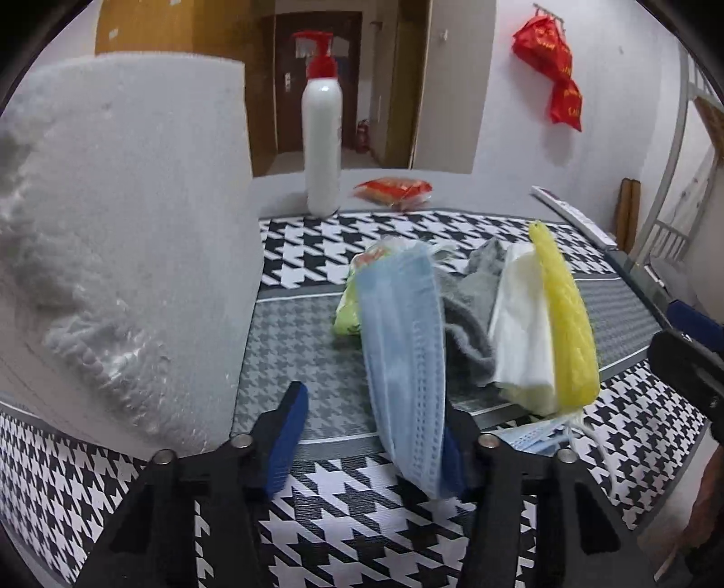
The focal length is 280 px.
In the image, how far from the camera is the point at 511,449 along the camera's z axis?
69 mm

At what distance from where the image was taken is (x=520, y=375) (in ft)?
0.417

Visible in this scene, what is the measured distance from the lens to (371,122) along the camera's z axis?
2.871 m

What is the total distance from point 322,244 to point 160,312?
0.608ft

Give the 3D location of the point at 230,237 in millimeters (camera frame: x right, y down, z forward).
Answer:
(-72, -42, 133)

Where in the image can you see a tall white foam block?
(127, 226)

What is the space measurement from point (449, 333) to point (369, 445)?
69 millimetres

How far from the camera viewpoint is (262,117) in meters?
2.130

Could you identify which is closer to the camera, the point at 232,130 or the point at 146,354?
the point at 146,354

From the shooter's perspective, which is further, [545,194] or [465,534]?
[545,194]

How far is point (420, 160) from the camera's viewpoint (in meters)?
1.724

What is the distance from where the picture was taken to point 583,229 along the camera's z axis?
1.053 ft

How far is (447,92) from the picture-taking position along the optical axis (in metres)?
1.151

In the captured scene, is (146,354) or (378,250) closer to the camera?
(146,354)

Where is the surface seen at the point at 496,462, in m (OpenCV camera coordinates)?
(0.038, 0.042, 0.065)

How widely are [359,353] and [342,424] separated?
1.82 inches

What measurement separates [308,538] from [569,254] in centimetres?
37.5

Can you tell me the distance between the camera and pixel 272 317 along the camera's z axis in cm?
18.1
